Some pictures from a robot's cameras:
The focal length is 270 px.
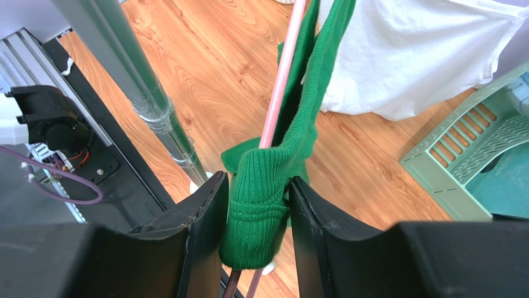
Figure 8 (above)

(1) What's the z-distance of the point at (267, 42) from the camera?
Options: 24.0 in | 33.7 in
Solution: 24.0 in
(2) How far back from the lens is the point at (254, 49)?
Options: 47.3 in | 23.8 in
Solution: 23.8 in
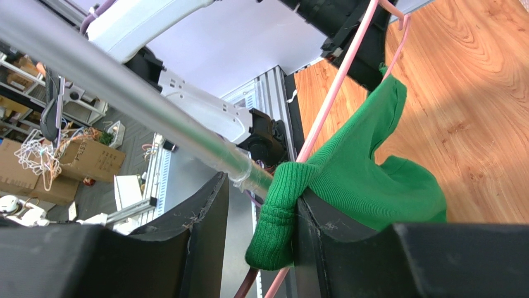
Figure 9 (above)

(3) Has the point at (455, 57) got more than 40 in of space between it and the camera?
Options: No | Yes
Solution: No
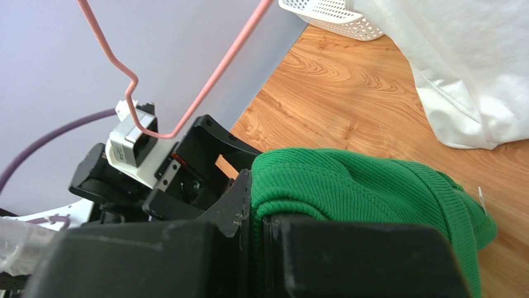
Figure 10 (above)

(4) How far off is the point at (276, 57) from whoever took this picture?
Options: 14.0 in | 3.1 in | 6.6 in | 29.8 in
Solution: 29.8 in
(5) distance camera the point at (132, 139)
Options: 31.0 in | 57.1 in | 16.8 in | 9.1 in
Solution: 9.1 in
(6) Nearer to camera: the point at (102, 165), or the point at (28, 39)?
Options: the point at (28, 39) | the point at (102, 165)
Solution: the point at (102, 165)
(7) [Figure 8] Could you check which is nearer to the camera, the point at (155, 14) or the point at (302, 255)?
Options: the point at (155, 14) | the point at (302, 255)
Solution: the point at (302, 255)
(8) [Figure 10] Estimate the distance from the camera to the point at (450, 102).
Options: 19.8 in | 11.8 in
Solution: 11.8 in
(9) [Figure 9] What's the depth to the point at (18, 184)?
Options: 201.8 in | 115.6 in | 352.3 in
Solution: 115.6 in
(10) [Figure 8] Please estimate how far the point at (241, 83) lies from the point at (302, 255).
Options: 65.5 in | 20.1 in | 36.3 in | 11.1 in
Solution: 20.1 in
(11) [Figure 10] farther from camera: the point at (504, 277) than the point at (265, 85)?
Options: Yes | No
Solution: No
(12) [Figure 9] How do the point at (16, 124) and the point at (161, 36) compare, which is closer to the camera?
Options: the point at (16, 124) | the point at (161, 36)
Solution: the point at (161, 36)
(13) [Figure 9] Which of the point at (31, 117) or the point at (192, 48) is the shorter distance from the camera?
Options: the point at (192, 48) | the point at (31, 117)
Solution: the point at (192, 48)
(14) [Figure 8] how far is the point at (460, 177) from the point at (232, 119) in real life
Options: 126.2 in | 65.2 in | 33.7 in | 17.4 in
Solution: 17.4 in
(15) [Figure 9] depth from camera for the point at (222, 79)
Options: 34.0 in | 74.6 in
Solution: 34.0 in
